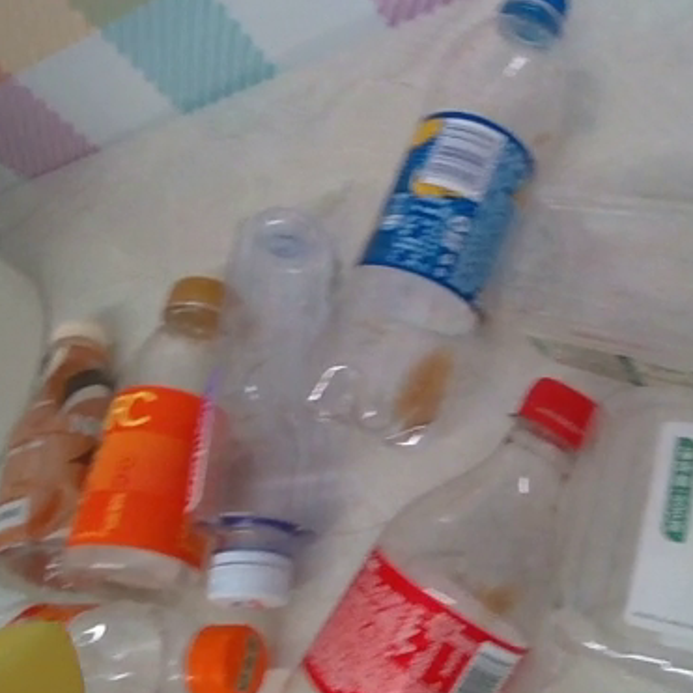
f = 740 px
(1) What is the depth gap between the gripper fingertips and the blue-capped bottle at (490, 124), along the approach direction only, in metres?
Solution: Around 0.250 metres.
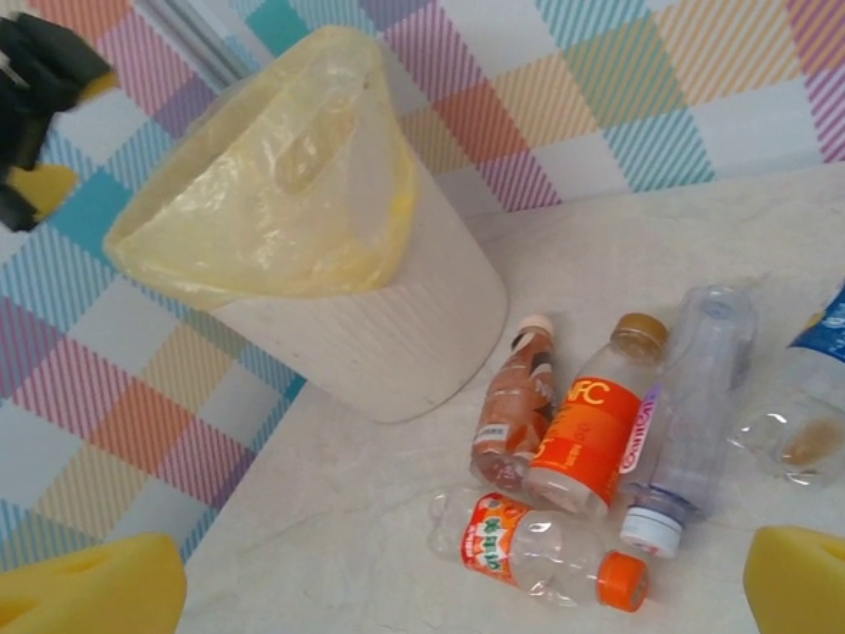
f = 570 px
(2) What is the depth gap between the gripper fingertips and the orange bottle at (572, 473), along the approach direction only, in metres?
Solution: Around 0.213 metres.
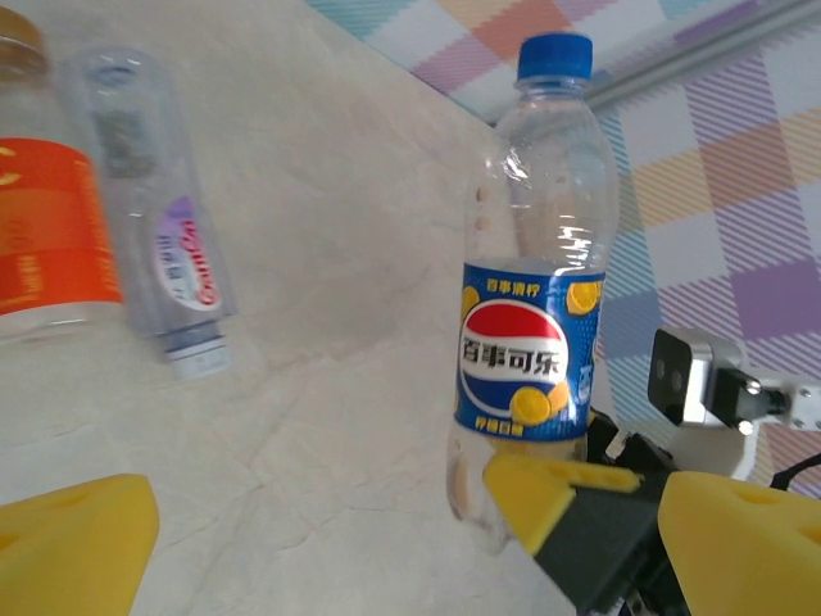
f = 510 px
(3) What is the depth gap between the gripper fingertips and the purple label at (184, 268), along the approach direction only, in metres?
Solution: Around 0.180 metres.
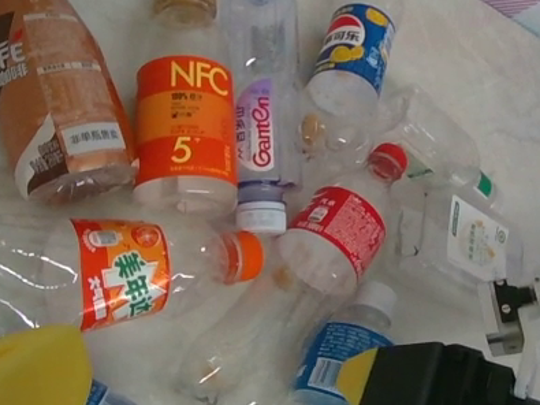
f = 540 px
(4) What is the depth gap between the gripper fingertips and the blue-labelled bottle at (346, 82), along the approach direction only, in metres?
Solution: Around 0.320 metres.
